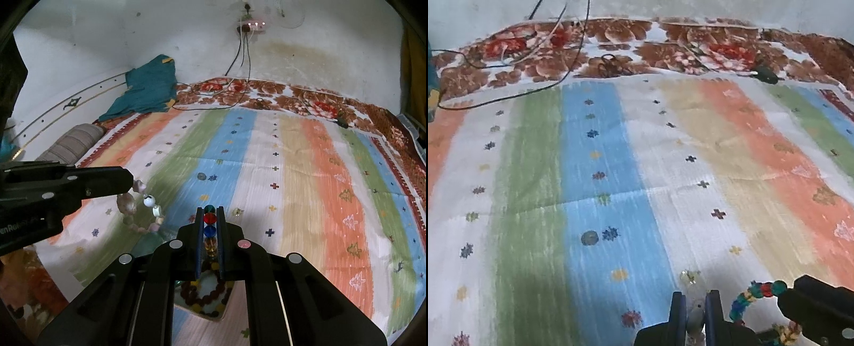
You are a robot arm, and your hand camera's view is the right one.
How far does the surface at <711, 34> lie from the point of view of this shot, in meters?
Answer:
That's 0.944 m.
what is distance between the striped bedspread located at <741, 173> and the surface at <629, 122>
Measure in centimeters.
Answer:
The distance is about 22.9 cm.
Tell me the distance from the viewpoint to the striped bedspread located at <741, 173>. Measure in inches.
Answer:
Close to 18.8 in.
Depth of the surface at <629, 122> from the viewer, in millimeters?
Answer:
About 589 mm from the camera.
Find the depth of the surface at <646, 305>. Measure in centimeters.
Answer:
Depth: 30.8 cm.
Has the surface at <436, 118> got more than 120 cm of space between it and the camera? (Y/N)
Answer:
N.
